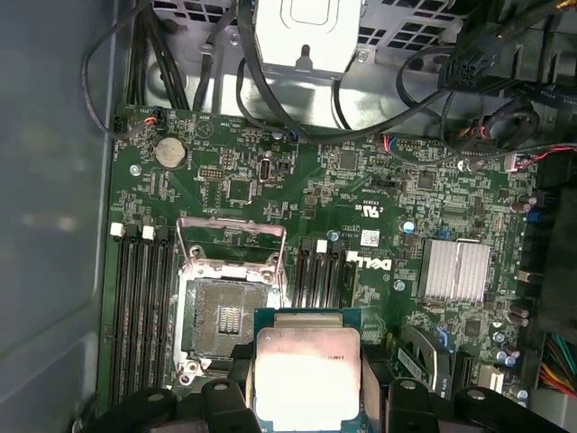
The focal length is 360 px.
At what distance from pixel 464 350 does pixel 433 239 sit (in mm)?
92

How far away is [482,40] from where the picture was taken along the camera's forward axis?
172 millimetres

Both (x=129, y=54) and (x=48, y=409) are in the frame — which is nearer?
(x=48, y=409)

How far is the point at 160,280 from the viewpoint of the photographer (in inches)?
10.01

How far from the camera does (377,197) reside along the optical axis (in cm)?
26.1

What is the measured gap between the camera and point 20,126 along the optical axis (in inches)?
6.17

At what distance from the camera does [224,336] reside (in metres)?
0.258

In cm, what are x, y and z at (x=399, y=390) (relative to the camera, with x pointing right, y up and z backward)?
(3.2, -4.9, -10.3)

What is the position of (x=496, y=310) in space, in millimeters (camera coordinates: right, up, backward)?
(160, -69, -272)

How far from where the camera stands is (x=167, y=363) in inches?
10.25

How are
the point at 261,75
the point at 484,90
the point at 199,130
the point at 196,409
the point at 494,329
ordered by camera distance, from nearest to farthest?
the point at 196,409 < the point at 261,75 < the point at 484,90 < the point at 199,130 < the point at 494,329

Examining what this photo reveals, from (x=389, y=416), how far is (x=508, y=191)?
234 mm

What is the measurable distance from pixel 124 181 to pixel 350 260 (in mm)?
166

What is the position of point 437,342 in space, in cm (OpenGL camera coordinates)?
(9.0, -7.3, -21.4)

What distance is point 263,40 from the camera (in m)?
0.167

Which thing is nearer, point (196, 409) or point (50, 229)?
point (196, 409)

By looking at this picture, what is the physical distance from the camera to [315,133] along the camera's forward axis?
0.831 ft

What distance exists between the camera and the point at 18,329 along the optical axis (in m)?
0.171

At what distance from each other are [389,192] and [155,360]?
0.690 ft

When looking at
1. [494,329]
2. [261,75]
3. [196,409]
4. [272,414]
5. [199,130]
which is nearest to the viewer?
[196,409]

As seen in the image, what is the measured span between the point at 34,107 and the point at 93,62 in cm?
6.3

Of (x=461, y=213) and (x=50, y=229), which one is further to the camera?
(x=461, y=213)

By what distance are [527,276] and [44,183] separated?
1.047ft
